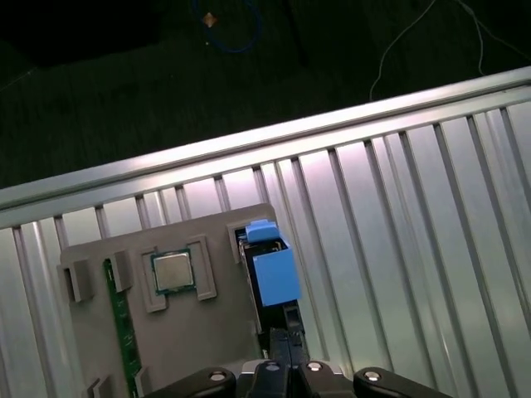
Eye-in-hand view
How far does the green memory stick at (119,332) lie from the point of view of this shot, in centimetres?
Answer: It's about 28.0 centimetres away.
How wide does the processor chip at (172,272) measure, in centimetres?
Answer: About 3.4 centimetres.
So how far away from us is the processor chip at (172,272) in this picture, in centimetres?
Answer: The depth is 29.6 centimetres.
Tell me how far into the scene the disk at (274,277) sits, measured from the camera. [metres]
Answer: Roughly 0.167 metres.
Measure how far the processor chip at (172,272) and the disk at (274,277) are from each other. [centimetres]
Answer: They're about 15.9 centimetres apart.
